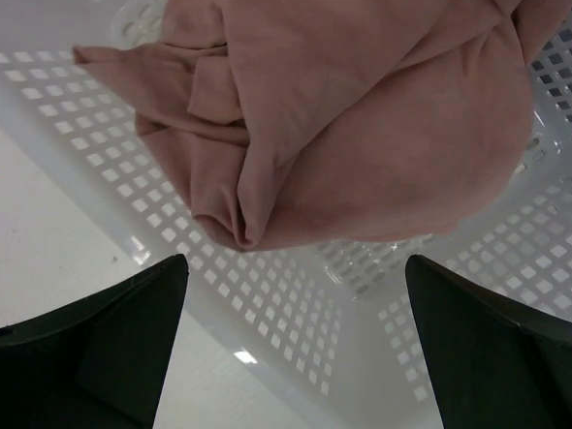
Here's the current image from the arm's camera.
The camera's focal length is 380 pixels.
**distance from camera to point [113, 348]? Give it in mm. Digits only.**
93

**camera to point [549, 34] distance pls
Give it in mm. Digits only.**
203

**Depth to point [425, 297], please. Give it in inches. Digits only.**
5

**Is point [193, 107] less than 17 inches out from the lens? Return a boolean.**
true

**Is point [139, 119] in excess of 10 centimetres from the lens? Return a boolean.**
true

